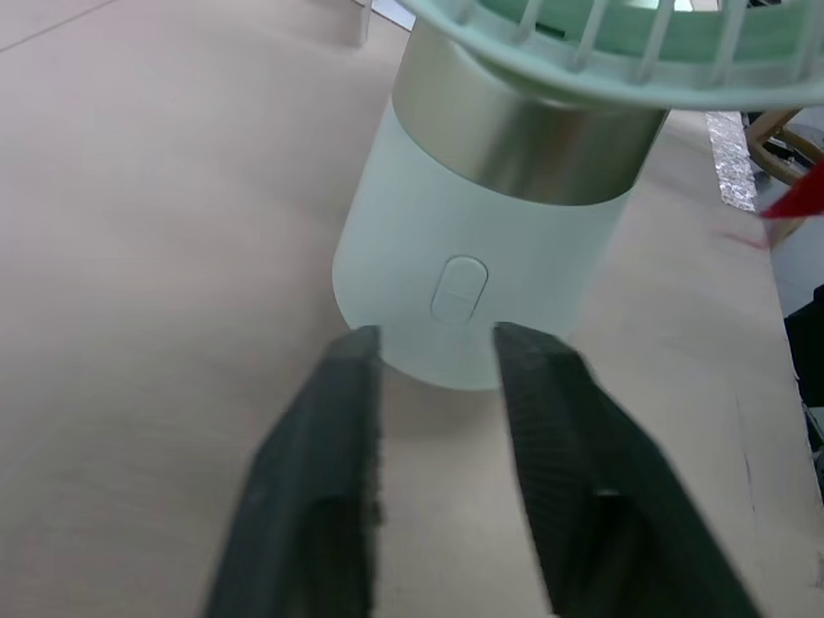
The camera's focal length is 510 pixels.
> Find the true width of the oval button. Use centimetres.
1.1 centimeters
